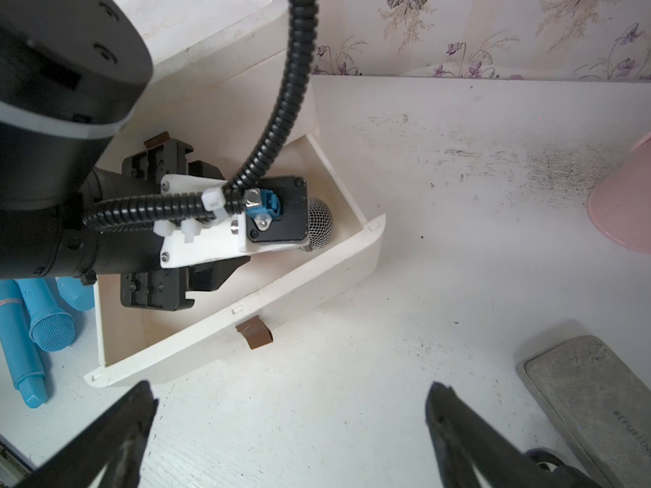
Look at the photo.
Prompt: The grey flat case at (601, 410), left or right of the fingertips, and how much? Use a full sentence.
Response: The lateral move that lines the hand up with the grey flat case at (601, 410) is 260 mm to the right.

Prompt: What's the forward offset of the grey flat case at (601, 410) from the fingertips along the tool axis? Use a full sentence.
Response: The forward offset of the grey flat case at (601, 410) from the gripper's fingertips along the tool axis is 83 mm.

